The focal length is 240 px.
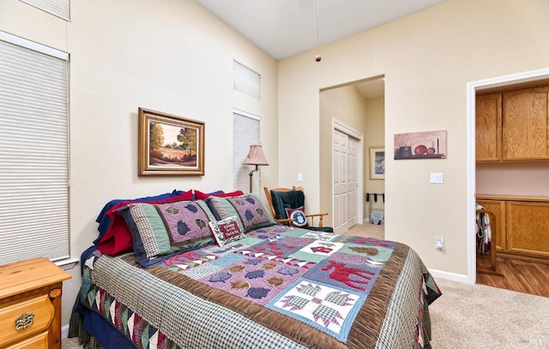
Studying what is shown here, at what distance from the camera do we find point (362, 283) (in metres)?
1.22

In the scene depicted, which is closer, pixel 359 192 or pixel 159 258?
pixel 159 258

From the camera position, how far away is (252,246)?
1.89 metres

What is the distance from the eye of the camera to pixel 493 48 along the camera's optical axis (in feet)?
8.21

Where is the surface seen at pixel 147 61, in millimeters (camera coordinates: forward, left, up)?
(2262, 1192, 1066)

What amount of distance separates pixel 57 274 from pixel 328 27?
12.0 feet

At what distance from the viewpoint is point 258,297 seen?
3.63 feet

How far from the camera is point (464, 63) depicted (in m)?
2.65

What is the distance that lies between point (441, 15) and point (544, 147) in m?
2.30

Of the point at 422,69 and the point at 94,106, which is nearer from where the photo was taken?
the point at 94,106

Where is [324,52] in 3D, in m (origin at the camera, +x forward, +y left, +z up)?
(3.61, -0.75, 1.83)

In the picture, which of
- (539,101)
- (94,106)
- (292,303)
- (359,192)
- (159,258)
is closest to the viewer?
(292,303)

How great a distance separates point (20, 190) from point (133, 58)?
52.9 inches

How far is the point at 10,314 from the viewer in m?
1.13

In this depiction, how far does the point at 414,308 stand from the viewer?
124cm

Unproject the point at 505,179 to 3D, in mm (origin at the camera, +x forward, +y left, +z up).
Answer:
(3709, -3570, -79)

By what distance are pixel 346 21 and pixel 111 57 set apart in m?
2.69

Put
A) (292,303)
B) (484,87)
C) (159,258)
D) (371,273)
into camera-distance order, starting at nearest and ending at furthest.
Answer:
(292,303)
(371,273)
(159,258)
(484,87)

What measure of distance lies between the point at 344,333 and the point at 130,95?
236cm

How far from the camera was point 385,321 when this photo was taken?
95cm

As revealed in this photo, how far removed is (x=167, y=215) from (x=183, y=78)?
5.10 feet

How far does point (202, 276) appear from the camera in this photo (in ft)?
4.39
